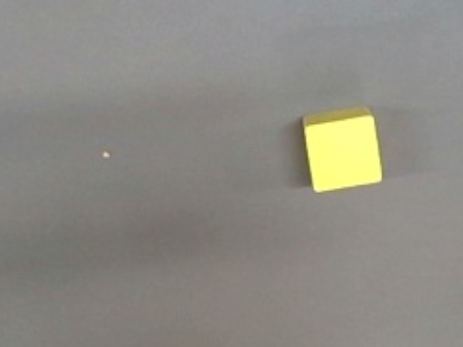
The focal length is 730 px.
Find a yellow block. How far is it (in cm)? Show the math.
Location: (342, 136)
Edges: (337, 112), (349, 186)
Apparent size = √((349 - 337)² + (186 - 112)²) = 75 px
Actual size ≈ 5.4 cm
Depth = focal length × actual size / apparent size = 730 × 5.4 / 75 = 52.6 cm
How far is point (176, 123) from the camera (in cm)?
56.7
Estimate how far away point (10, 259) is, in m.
0.60
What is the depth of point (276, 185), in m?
0.57
